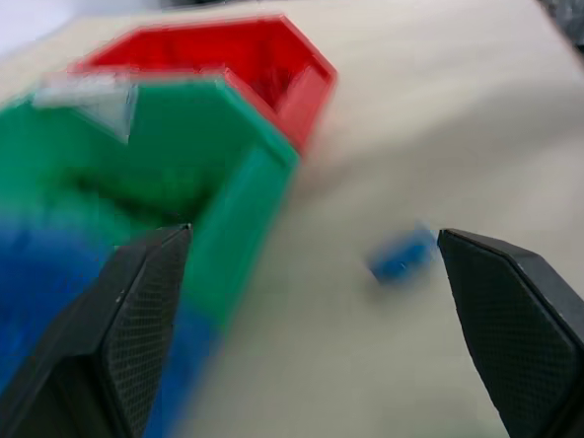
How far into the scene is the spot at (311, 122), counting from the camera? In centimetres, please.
26.3 centimetres

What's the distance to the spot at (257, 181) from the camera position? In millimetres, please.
206 millimetres

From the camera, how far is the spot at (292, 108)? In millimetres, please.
253 millimetres

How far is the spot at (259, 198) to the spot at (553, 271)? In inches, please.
5.9 inches

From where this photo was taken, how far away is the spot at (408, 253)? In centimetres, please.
18.8 centimetres

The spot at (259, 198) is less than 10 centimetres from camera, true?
Nope

